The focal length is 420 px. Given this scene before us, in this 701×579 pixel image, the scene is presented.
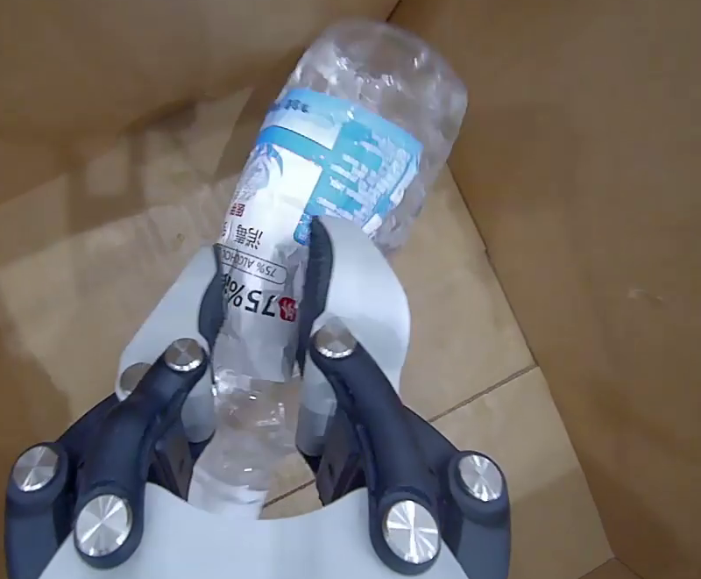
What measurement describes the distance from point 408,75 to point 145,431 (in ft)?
0.375

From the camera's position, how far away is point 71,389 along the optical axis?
0.548 ft

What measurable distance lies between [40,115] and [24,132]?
0.011 meters

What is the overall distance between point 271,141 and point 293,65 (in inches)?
2.65

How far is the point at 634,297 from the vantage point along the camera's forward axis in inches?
5.56

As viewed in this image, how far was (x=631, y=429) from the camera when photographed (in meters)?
0.179

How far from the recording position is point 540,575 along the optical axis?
0.232m

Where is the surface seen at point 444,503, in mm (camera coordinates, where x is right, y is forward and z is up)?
(14, 73, -34)

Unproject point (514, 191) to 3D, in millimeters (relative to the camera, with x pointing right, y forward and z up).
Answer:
(59, 164, 36)

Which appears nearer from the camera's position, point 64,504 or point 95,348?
point 64,504

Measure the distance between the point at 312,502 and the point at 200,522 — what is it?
0.151m

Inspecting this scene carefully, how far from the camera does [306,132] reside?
0.115 metres

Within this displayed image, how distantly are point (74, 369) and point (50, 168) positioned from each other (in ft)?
0.277

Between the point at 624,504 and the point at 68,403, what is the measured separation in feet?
0.811

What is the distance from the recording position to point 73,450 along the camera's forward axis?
71mm

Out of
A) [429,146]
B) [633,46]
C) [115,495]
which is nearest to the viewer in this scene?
[115,495]

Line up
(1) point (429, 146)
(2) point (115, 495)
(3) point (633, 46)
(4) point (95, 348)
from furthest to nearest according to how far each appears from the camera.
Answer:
(4) point (95, 348) → (1) point (429, 146) → (3) point (633, 46) → (2) point (115, 495)

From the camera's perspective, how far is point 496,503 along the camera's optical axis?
0.245ft

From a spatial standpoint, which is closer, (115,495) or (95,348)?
(115,495)

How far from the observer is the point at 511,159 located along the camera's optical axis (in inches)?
6.12

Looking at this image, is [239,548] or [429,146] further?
[429,146]

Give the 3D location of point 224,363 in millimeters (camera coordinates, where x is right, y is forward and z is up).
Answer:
(-38, 120, -22)

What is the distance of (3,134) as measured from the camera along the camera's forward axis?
0.104 m
